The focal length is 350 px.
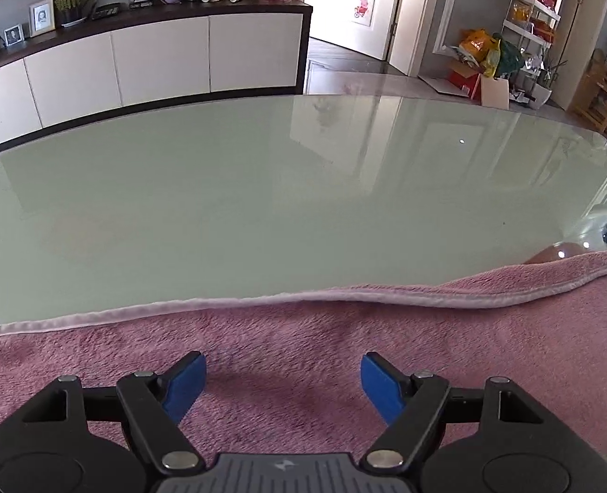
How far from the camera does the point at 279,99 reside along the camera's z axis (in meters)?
0.384

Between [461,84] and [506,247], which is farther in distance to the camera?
[461,84]

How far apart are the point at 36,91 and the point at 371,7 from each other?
1982 mm

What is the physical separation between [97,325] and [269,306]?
9.9cm

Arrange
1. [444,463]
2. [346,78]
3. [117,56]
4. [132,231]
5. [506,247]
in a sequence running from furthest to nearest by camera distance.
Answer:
[346,78], [117,56], [506,247], [132,231], [444,463]

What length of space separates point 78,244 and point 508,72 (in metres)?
2.403

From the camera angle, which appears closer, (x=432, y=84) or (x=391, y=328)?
(x=391, y=328)

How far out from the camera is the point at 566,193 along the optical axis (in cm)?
35.2

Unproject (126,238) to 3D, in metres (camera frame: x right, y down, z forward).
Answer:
(-0.122, -0.007, 0.221)

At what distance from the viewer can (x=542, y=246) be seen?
270 millimetres

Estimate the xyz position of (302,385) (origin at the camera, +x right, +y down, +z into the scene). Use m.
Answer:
(0.000, 0.066, 0.157)

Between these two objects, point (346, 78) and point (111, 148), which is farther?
point (346, 78)

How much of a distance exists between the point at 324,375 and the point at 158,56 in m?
1.395

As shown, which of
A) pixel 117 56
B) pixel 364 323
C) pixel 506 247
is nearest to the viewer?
pixel 364 323

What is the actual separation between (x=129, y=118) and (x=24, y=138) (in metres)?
1.343

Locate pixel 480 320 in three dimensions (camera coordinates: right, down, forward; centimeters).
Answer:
(10.9, 4.3, 19.1)

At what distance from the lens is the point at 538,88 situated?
6.303ft

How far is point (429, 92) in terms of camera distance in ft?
5.976

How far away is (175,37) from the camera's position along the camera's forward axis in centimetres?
110.9

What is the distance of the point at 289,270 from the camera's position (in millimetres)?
218

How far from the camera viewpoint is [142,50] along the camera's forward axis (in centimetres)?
109.4

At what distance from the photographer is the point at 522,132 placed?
0.455 meters

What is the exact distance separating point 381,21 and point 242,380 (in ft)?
7.819
